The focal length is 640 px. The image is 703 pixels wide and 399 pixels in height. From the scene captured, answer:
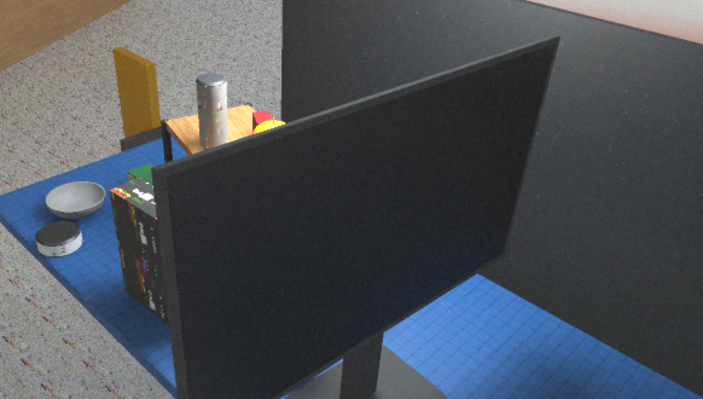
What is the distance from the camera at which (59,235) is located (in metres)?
1.231

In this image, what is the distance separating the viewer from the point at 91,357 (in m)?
2.191

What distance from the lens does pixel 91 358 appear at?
218.6 centimetres

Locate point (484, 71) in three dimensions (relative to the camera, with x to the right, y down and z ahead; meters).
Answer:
(0.163, -0.157, 0.792)

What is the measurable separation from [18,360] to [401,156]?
76.98 inches

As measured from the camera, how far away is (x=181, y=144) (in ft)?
3.917

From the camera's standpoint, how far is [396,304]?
900 mm

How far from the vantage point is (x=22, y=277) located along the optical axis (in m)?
2.510

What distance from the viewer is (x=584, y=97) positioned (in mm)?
1328

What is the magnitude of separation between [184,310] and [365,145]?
257mm

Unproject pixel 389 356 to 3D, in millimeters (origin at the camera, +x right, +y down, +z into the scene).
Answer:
(63, 261, 1065)

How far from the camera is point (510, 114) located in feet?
2.899

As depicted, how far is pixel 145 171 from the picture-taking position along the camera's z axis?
145.1 cm

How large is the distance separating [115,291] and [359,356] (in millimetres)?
514

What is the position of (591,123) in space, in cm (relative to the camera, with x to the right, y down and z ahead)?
(49.2, -15.5, 133.9)
